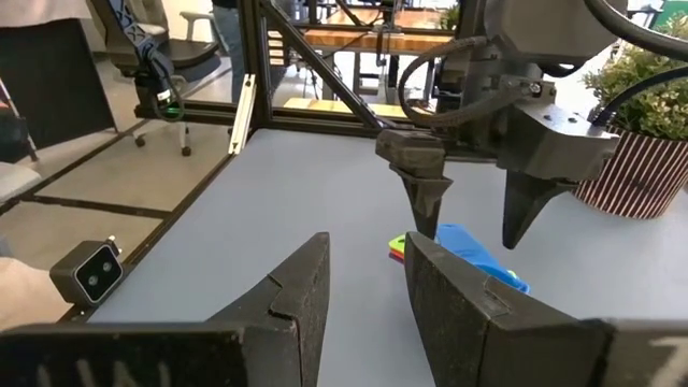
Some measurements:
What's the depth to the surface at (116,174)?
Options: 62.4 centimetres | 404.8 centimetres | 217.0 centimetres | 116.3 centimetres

217.0 centimetres

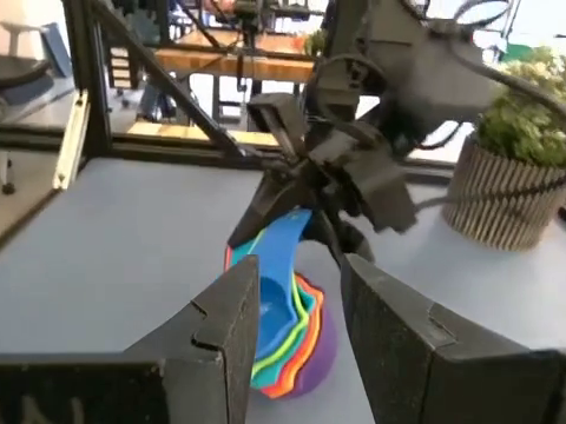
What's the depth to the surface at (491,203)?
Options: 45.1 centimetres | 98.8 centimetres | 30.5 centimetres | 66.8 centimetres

45.1 centimetres

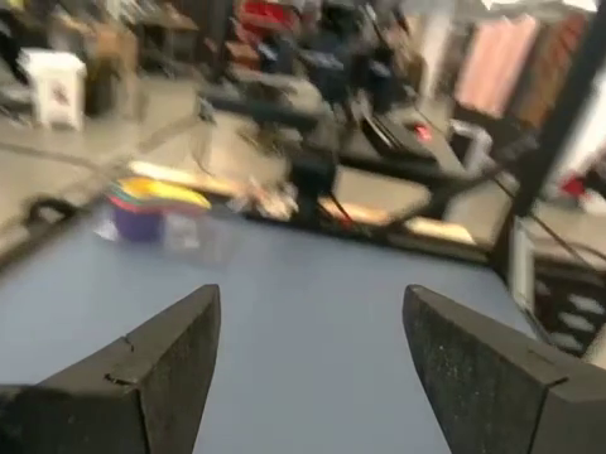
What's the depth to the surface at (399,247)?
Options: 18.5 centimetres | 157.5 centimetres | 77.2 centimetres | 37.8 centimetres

77.2 centimetres

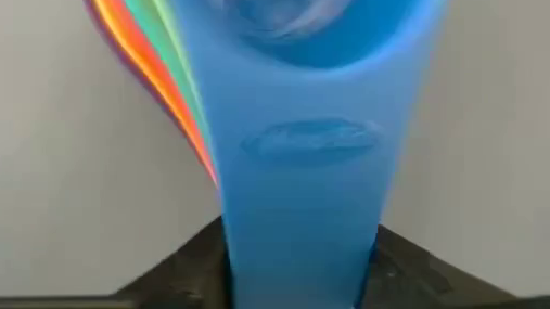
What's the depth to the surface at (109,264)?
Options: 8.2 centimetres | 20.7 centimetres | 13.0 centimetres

13.0 centimetres

